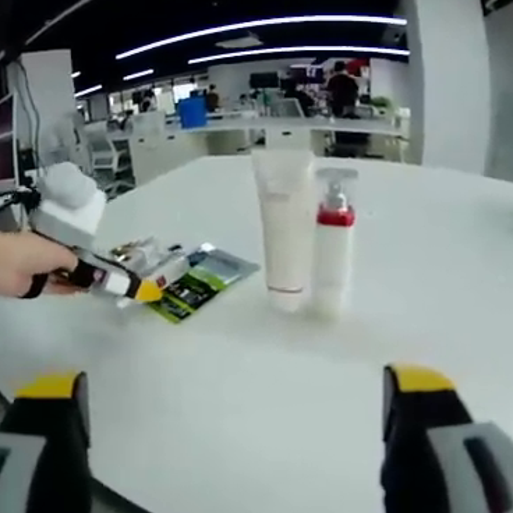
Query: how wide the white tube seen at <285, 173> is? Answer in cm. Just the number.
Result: 5.1
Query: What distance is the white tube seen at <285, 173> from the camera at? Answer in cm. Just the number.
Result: 26.6
